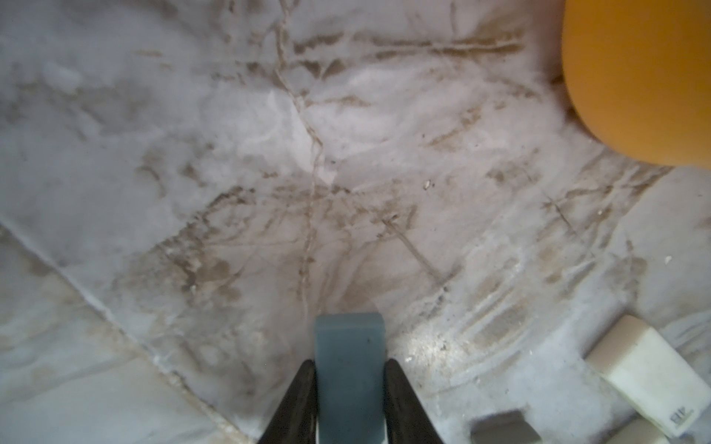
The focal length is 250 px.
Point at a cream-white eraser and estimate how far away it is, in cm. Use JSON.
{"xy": [633, 358], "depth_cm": 9.3}
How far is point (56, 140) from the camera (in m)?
0.079
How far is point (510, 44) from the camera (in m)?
0.084
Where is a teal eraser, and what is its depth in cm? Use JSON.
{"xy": [349, 347], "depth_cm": 8.5}
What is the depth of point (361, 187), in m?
0.087
